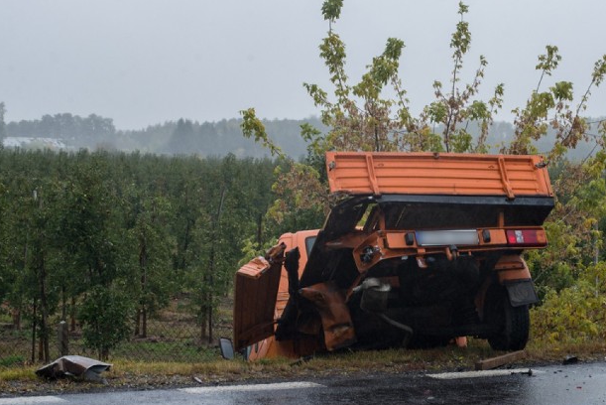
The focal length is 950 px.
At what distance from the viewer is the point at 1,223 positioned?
2173cm

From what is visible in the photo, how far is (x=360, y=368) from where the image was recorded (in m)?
9.07

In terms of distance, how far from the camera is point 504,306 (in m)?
10.1

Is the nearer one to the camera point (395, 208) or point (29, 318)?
point (395, 208)

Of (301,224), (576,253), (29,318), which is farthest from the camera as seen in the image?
(301,224)

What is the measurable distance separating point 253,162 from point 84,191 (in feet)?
188

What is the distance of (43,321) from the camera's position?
19.6 m

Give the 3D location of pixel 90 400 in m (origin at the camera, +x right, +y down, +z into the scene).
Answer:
(-1.58, 1.47, 7.09)

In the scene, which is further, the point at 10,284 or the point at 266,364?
the point at 10,284

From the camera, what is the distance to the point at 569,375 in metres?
8.94

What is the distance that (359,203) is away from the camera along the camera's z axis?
912cm

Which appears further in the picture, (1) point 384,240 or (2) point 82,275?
(2) point 82,275

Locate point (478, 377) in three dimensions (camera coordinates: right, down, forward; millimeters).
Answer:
(1618, 1613, 8730)

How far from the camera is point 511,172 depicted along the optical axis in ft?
31.6

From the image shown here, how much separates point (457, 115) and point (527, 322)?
20.4ft

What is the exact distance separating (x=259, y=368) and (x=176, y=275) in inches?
737

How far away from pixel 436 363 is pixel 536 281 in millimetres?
6984

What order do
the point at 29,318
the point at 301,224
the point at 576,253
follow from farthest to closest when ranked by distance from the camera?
the point at 301,224 > the point at 29,318 > the point at 576,253

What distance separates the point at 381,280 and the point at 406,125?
6.65m

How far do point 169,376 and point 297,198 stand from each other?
6502 millimetres

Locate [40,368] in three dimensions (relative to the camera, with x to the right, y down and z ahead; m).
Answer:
(-2.17, 1.37, 7.88)

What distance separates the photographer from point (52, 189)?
63.3 feet

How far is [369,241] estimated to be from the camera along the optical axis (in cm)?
920
